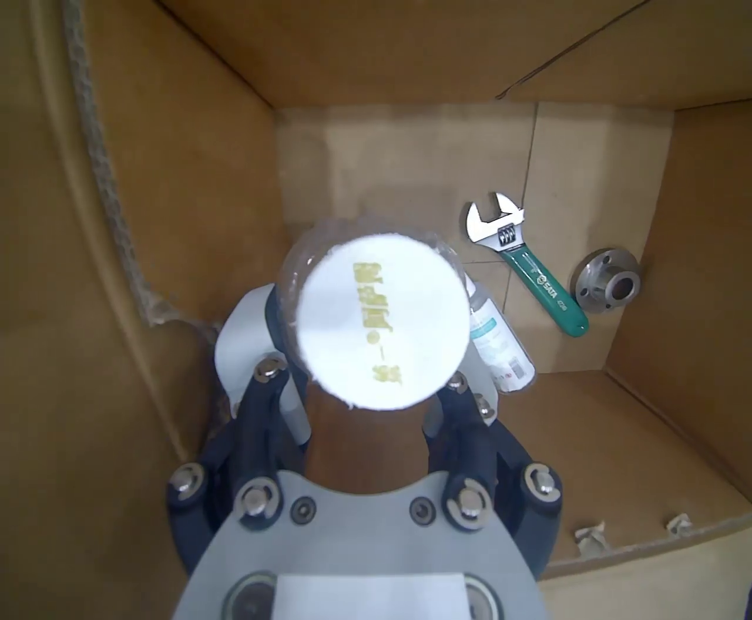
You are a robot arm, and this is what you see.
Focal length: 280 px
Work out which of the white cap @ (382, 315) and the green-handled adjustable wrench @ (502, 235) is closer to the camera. The white cap
